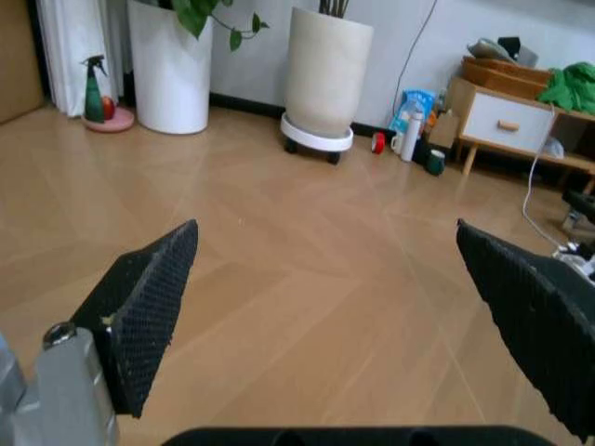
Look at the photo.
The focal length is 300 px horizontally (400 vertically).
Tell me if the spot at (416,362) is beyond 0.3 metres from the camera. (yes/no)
yes
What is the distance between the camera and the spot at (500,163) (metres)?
about 2.02 metres
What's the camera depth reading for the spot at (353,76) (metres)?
about 1.38 metres
